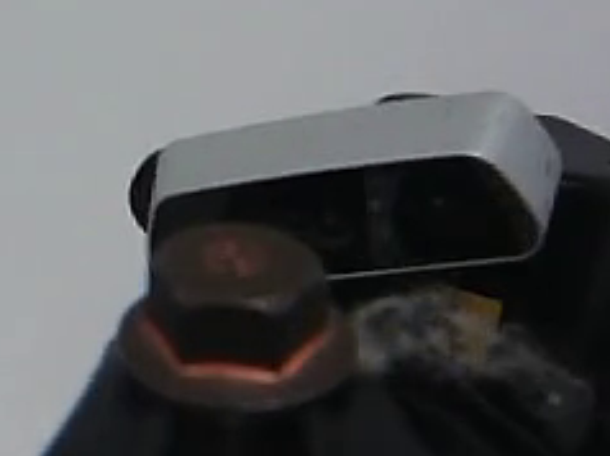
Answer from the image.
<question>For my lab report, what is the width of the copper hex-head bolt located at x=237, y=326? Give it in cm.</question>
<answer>1.7 centimetres</answer>
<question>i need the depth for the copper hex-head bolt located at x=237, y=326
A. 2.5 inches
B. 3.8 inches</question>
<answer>B. 3.8 inches</answer>
